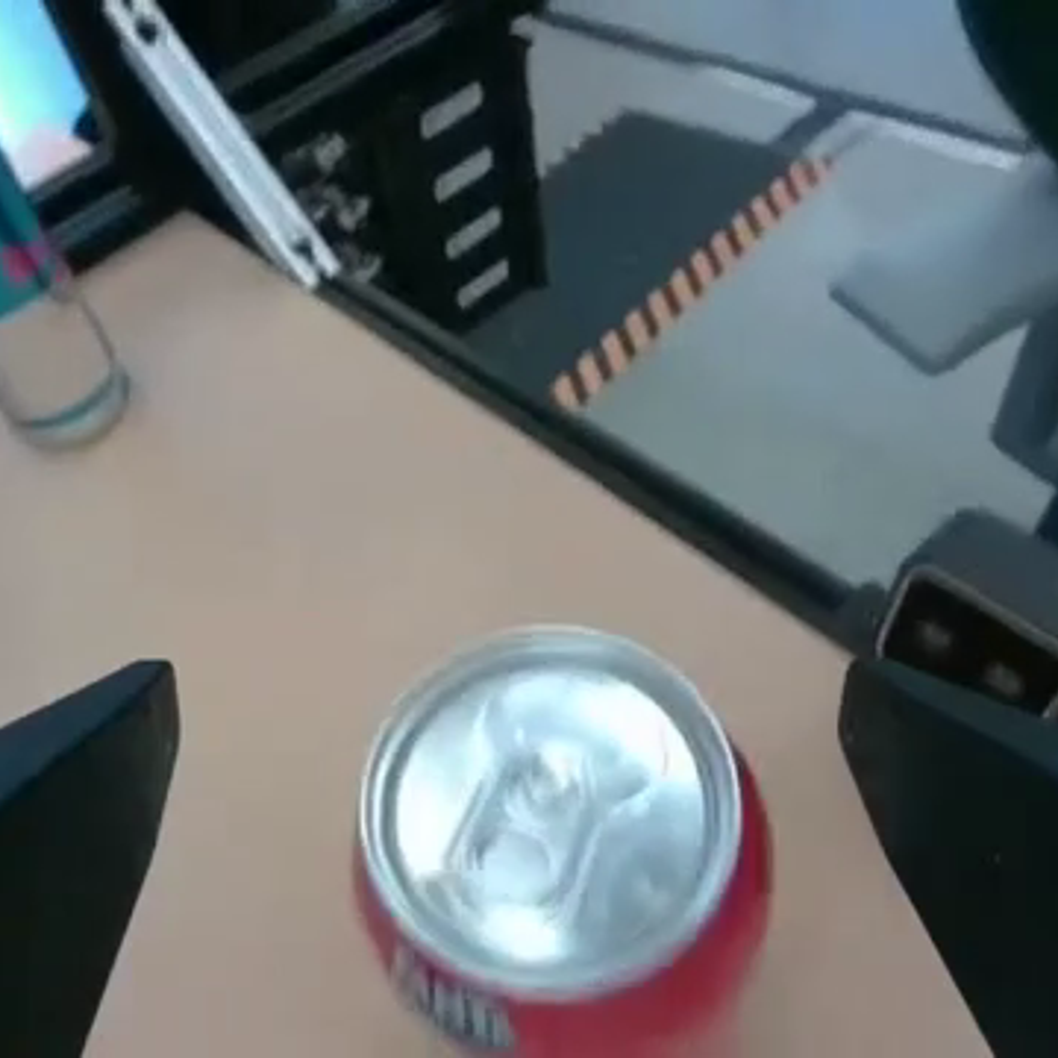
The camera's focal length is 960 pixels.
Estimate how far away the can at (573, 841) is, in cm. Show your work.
Physical size ≈ 5.7 cm
Endpoints: (357, 841), (768, 841)
Apparent size = 768 - 357 = 411 px
Distance from the camera = focal length · physical size / apparent size = 960 · 5.7 / 411 = 13.3 cm
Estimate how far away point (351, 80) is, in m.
0.52
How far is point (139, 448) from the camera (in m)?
0.39
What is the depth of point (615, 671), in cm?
13.9
